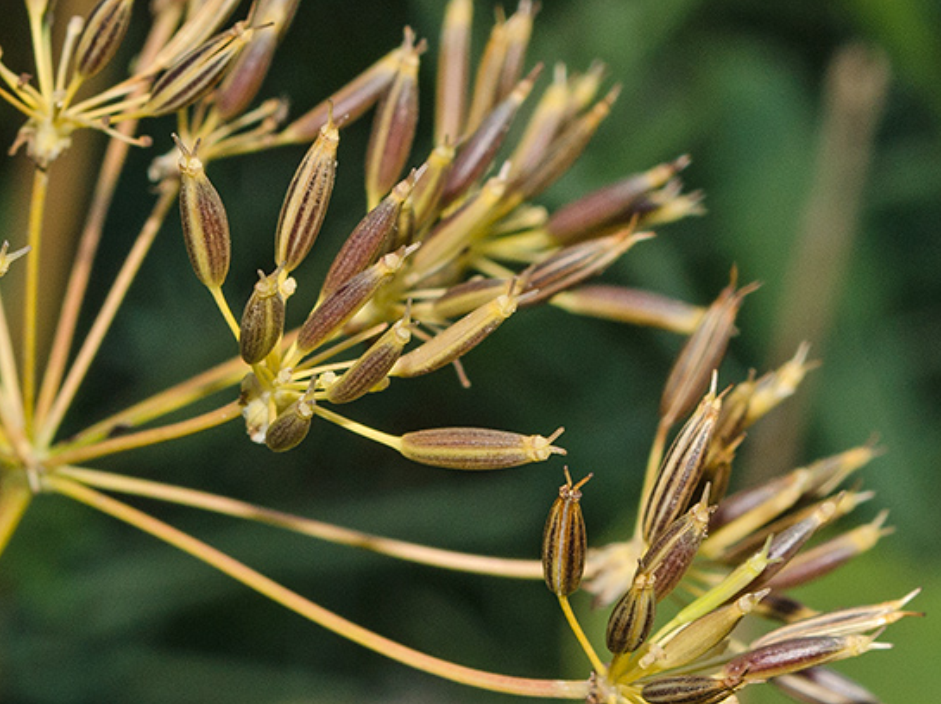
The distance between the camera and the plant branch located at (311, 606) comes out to 11.5 centimetres.
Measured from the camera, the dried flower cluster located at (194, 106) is 12.6 centimetres away.
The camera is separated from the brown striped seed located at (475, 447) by 12.2 centimetres.
